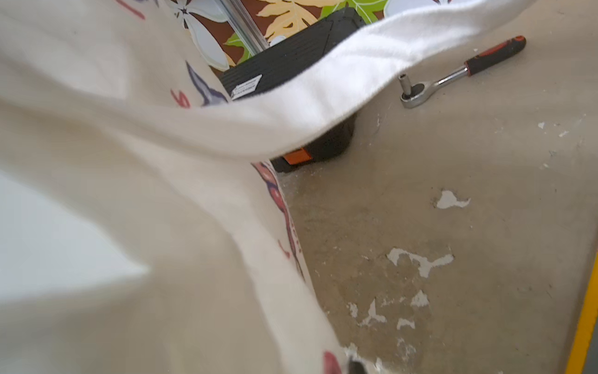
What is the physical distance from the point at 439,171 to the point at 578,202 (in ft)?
0.402

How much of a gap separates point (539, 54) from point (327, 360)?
0.410 metres

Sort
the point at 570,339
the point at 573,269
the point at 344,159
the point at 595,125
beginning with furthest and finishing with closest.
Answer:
1. the point at 344,159
2. the point at 595,125
3. the point at 573,269
4. the point at 570,339

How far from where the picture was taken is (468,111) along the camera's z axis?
13.68 inches

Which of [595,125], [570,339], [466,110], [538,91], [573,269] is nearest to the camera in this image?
[570,339]

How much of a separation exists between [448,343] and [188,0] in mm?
789

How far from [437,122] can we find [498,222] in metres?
0.151

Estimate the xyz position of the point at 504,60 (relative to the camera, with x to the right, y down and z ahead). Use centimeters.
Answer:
(25.0, -14.3, 36.1)

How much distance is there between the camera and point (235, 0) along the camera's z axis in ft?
2.549

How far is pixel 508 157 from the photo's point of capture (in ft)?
0.931

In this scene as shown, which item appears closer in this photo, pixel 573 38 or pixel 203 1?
pixel 573 38

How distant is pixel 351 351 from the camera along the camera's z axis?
0.264 metres

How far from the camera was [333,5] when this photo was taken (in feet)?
2.131

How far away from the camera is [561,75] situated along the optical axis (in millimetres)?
303

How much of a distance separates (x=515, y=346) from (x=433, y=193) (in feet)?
0.491

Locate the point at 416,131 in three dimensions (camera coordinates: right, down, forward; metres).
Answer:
(0.147, -0.064, 0.377)

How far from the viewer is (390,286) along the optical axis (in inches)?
10.93

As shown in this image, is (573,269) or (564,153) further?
(564,153)

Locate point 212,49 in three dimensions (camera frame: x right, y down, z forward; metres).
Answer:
(-0.197, -0.299, 0.779)

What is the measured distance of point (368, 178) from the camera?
1.239ft

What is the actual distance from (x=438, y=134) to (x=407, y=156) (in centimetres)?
4.2

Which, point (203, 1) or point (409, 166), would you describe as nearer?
point (409, 166)

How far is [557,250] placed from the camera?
216 mm
